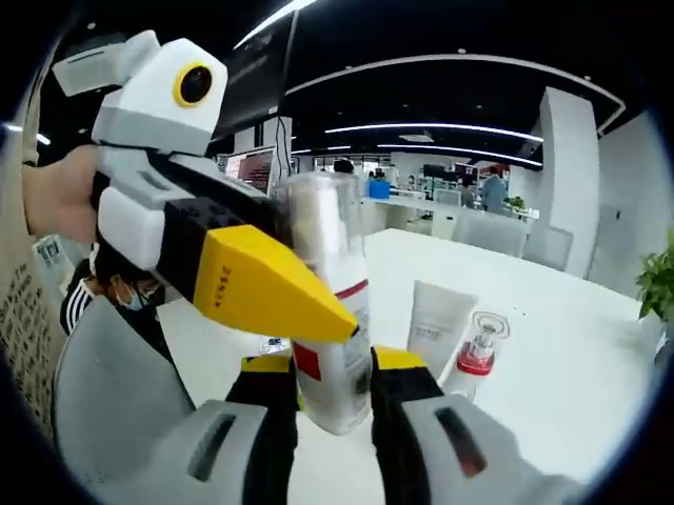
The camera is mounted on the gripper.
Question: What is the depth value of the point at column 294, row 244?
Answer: 0.07 meters

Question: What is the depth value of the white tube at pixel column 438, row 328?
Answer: 0.18 meters

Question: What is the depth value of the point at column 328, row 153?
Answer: 5.21 meters

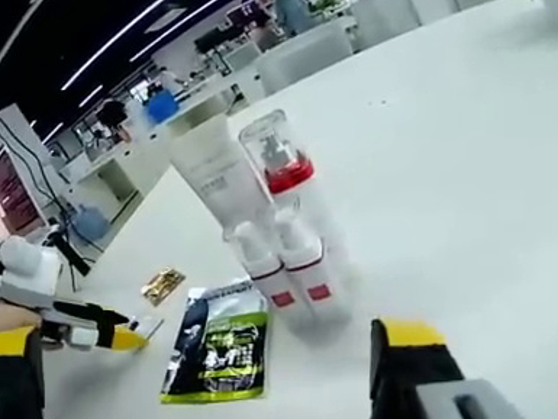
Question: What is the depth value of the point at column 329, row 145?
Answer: 0.53 meters

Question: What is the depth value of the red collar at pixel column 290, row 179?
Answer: 0.22 meters

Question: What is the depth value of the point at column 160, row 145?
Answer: 2.62 meters

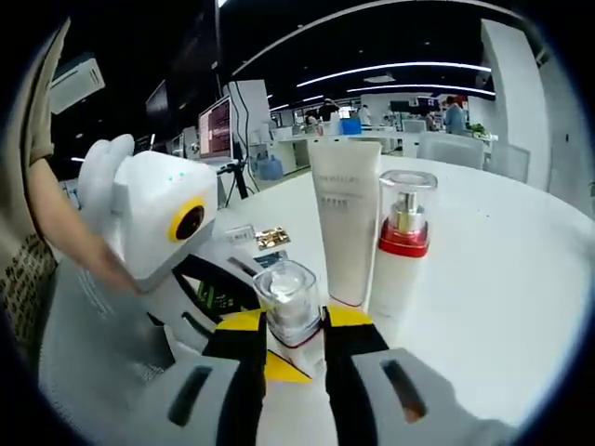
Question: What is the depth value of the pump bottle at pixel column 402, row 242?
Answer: 0.11 meters

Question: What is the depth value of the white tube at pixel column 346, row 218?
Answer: 0.14 meters

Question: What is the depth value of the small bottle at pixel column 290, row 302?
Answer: 0.09 meters

